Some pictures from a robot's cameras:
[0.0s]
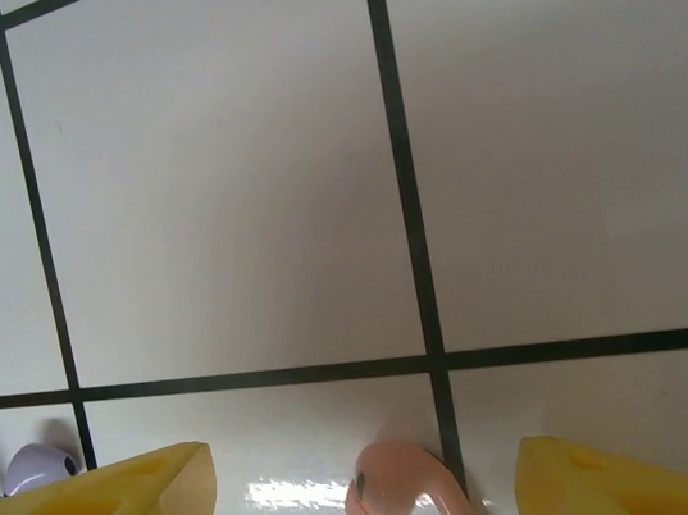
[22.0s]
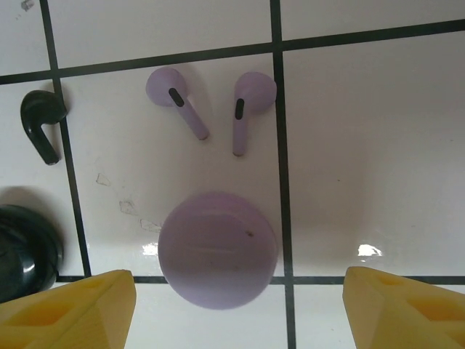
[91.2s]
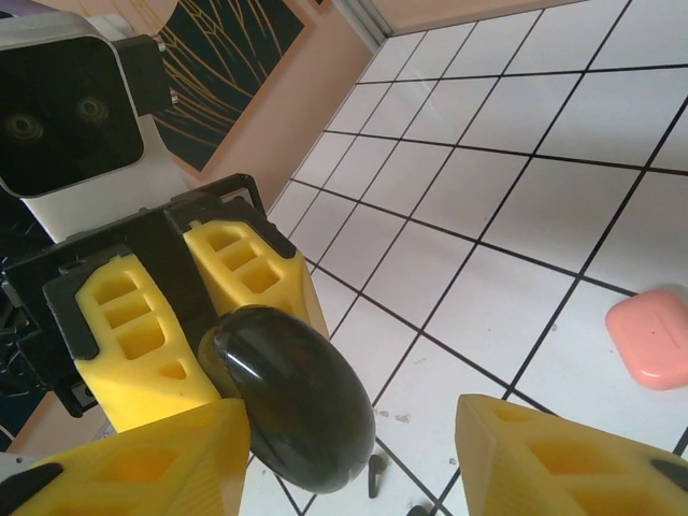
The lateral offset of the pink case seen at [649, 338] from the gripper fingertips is 18.3 centimeters to the right.
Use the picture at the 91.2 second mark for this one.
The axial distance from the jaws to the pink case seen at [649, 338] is 14.0 centimeters.
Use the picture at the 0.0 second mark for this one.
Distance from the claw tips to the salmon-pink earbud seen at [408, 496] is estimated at 2.1 centimeters.
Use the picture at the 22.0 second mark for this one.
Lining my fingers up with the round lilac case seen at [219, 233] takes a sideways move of 0.7 centimeters to the left.
